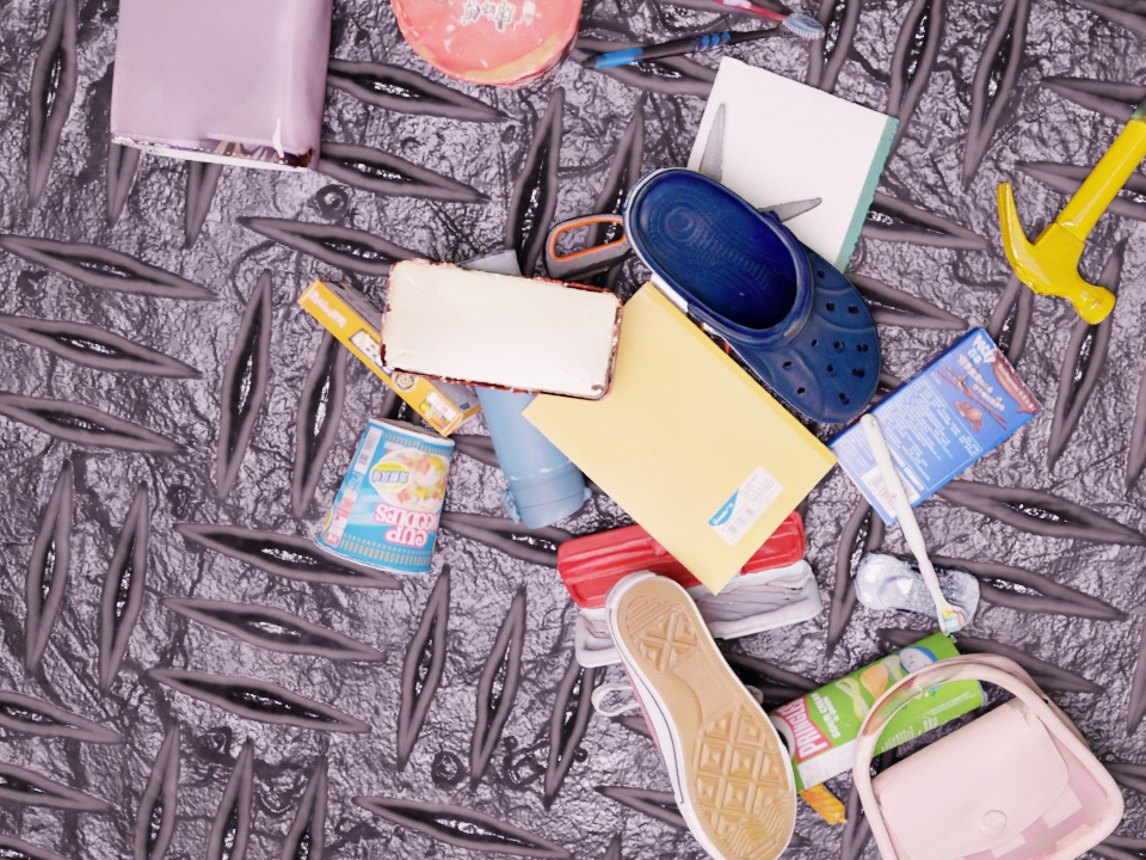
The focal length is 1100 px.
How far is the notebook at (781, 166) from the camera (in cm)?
87.9
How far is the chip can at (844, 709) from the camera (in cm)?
89.1
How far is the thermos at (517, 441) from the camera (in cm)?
87.8
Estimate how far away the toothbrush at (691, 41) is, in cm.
86.2
